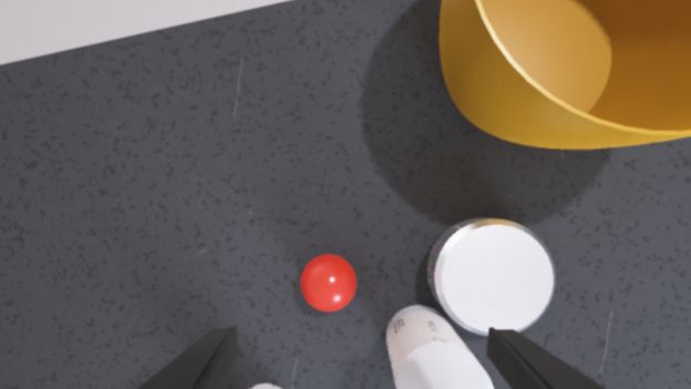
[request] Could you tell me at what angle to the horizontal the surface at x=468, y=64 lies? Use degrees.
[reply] Around 86 degrees
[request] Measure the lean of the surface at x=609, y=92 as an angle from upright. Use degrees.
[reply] Around 20 degrees
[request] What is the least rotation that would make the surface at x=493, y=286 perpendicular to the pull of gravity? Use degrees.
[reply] Around 0 degrees
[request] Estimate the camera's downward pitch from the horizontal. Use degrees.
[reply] Around 87 degrees
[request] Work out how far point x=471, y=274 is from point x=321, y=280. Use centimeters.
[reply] Around 11 cm
